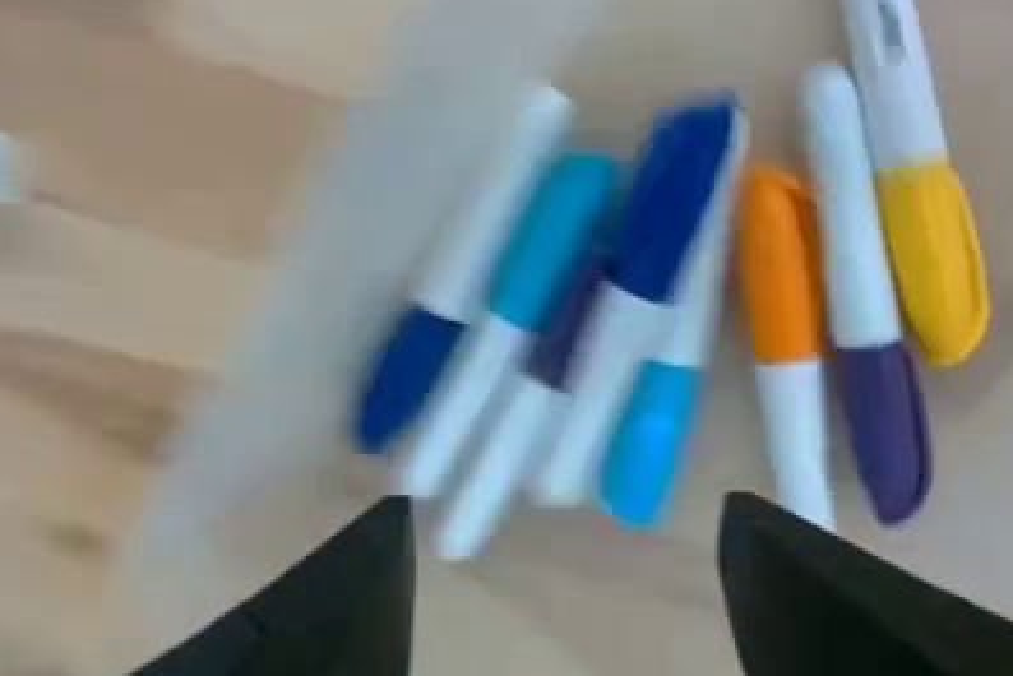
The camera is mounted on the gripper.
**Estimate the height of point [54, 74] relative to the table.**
0.0 in.

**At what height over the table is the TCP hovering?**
3.1 in.

